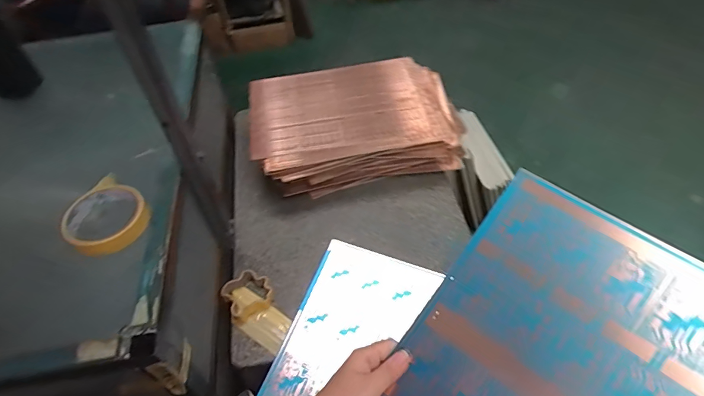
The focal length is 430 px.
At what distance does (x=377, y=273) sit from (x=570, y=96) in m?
1.342

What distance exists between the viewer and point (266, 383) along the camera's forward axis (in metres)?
0.603

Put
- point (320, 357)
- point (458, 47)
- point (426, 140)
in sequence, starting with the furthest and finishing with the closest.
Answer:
point (458, 47) > point (426, 140) > point (320, 357)

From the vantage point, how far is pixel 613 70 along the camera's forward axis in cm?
161.3

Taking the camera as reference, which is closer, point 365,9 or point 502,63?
point 502,63

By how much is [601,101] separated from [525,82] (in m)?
0.281

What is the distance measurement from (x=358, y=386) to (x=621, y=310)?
263 mm

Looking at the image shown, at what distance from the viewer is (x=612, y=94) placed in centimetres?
160.1

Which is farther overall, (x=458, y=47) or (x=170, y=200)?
(x=458, y=47)

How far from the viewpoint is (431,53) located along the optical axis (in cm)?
183.6

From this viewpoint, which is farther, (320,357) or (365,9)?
(365,9)

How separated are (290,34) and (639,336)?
1.931 m

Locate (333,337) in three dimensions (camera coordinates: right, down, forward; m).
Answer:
(-0.028, 0.207, 0.642)

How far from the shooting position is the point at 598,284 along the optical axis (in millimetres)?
419

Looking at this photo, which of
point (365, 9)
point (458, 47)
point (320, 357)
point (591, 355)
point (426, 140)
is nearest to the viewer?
point (591, 355)

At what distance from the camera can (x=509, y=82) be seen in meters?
1.731

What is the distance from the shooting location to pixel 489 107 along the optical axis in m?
1.707

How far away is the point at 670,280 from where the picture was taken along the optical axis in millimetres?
399

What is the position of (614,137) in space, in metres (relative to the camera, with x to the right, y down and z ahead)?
(0.951, -0.218, 1.560)

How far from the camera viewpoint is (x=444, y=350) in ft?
1.489

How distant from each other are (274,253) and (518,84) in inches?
53.93

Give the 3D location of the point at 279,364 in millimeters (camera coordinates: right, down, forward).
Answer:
(-104, 238, 617)

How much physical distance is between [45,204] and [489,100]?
1.512m
